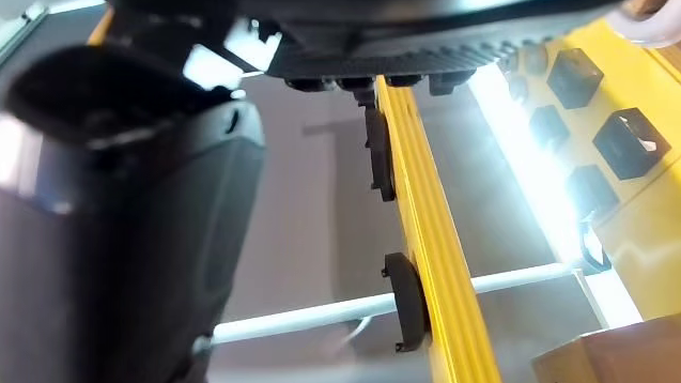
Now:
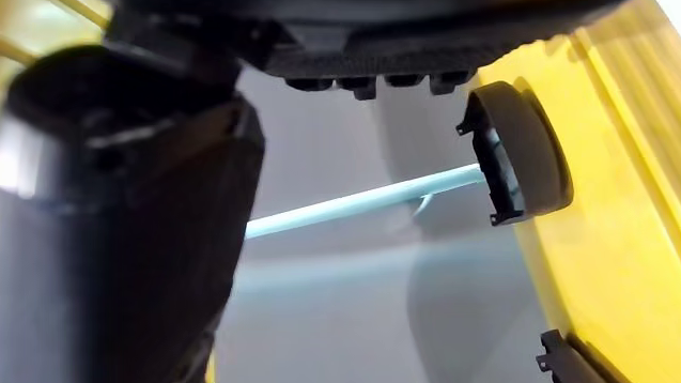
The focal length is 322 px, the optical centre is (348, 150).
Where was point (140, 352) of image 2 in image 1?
on the gripper
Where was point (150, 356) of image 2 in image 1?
on the gripper
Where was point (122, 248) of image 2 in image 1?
on the gripper
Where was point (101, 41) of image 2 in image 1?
on the gripper
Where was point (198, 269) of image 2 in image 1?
on the gripper
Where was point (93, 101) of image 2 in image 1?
on the gripper
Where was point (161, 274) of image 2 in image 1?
on the gripper
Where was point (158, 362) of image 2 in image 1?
on the gripper
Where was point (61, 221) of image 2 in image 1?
on the gripper
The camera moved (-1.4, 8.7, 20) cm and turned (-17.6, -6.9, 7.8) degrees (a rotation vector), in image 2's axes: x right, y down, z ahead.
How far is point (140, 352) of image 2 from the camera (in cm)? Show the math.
Match in image 1: it moves with the camera, so can't triangulate
Depth: about 5.0 cm
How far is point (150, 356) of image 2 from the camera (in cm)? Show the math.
Match in image 1: it moves with the camera, so can't triangulate
Depth: about 5.3 cm
